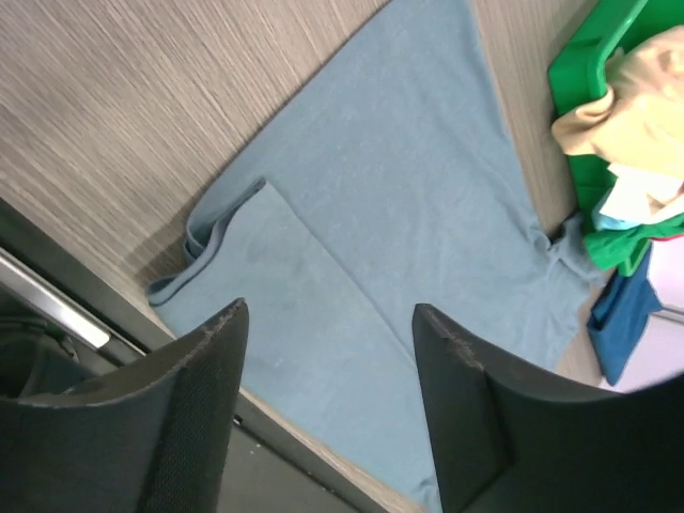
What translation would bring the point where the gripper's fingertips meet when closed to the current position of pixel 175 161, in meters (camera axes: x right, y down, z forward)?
(-0.096, -0.076, 0.099)

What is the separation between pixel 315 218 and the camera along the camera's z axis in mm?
320

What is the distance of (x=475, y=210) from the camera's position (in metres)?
0.443

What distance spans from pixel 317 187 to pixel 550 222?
38.6 centimetres

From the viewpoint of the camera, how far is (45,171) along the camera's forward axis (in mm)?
210

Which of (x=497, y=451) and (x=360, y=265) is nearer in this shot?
(x=497, y=451)

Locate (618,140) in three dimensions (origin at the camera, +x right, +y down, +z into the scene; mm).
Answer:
(293, -126, 441)

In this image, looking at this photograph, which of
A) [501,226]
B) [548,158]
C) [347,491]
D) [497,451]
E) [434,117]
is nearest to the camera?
[497,451]

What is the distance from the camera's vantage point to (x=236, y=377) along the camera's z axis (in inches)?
5.20

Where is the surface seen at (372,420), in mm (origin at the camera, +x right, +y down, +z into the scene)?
(30, 162, 419)

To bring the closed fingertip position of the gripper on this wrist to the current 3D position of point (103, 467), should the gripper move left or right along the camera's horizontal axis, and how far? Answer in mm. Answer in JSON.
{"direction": "left", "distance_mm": 30}

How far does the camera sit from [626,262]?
2.000 ft

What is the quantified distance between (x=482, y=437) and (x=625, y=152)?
0.483 m

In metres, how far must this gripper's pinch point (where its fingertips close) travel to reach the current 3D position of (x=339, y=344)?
0.225

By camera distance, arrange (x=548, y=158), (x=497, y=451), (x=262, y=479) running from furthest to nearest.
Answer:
(x=548, y=158) > (x=262, y=479) > (x=497, y=451)

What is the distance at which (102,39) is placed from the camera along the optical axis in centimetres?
21.2

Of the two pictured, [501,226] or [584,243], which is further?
[584,243]

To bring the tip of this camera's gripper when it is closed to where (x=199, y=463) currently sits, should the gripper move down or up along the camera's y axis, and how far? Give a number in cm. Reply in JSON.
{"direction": "down", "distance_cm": 2.9}

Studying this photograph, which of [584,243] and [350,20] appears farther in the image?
[584,243]

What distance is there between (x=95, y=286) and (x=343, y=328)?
0.642ft

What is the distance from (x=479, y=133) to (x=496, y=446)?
39.2 centimetres

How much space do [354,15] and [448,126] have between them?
0.136m

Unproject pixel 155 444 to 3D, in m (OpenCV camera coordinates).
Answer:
(-0.033, 0.032, 0.073)

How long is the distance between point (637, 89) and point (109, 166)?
0.501 m

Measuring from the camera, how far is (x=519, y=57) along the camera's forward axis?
1.416 feet

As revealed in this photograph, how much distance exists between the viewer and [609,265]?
595 mm

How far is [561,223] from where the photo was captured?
578 mm
